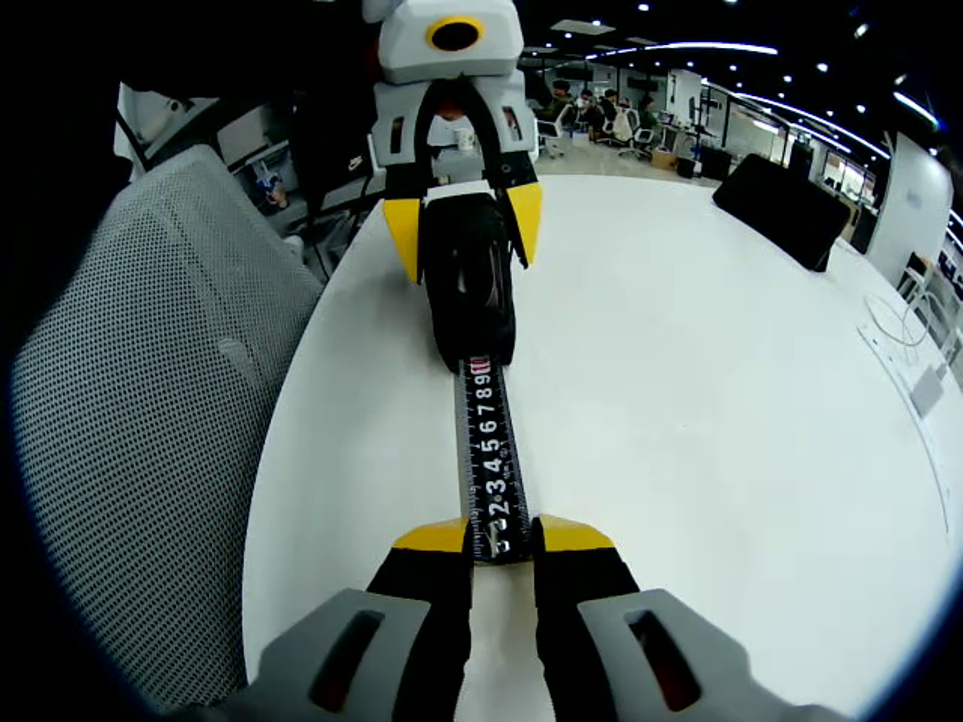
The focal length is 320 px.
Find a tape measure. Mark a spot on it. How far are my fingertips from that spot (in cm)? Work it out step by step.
Where the fingertips would meet: at (503, 516), depth ≈ 12.5 cm
Tape measure: at (500, 519), depth ≈ 12.1 cm
Ahead = object depth − fingertip depth = 12.1 − 12.5 = -0.4 cm
Right of the fingertips ≈ -0.1 cm
Down from the fingertips ≈ -0.1 cm
Straight-line distance = √(ahead² + right² + down²) = √((-0.4)² + (-0.1)² + (-0.1)²) = 0.4 cm
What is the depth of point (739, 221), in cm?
35.4
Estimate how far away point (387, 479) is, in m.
0.142
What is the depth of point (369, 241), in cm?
33.2
